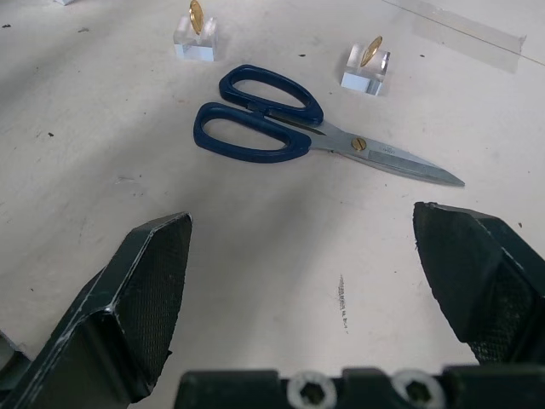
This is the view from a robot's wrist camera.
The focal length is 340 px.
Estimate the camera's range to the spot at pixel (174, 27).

10.9 in.

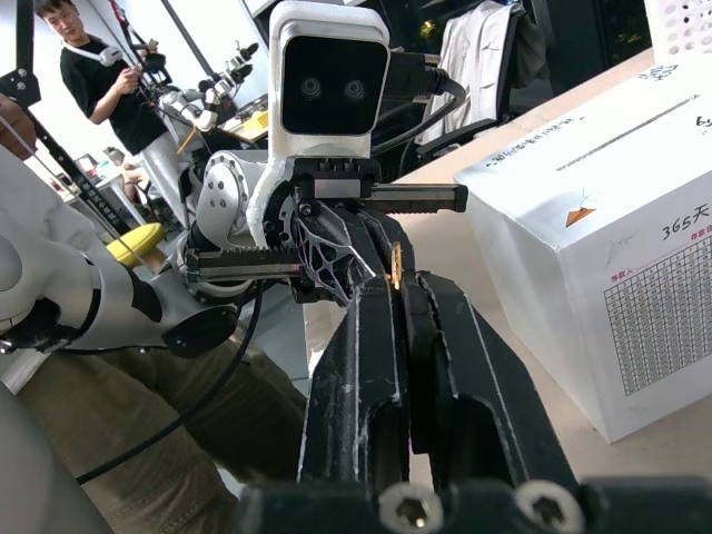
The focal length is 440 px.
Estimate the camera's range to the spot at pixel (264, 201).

7.7 in.

